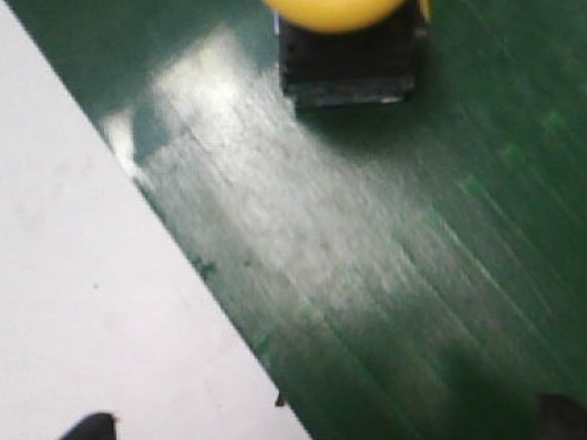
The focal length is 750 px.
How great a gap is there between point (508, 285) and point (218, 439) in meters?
0.131

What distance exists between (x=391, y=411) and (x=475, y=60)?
10.3 cm

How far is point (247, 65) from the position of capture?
228 millimetres

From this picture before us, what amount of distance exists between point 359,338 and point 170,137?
0.081m

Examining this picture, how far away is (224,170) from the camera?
0.736 feet

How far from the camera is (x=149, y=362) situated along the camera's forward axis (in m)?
0.288

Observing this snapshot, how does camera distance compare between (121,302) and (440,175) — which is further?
(121,302)

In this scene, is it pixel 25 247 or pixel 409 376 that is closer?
pixel 409 376

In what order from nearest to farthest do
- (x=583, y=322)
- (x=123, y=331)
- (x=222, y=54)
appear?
(x=583, y=322), (x=222, y=54), (x=123, y=331)

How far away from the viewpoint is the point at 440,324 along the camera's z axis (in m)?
0.211

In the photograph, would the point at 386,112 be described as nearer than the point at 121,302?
Yes

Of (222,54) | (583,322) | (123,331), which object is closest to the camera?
(583,322)

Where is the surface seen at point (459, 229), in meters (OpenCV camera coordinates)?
(0.047, 0.003, 0.213)

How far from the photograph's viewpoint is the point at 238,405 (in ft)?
0.928

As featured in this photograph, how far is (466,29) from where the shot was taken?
0.725 feet

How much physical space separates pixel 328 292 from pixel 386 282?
17mm

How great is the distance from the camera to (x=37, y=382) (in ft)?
0.950

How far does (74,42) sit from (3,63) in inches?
3.37

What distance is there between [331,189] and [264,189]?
2.0cm

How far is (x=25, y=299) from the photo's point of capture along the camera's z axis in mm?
294

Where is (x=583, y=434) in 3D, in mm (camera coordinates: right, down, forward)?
(39, 29, 98)

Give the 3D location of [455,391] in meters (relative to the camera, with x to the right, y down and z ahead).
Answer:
(0.045, 0.048, 0.208)

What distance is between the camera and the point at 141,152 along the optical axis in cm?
22.8
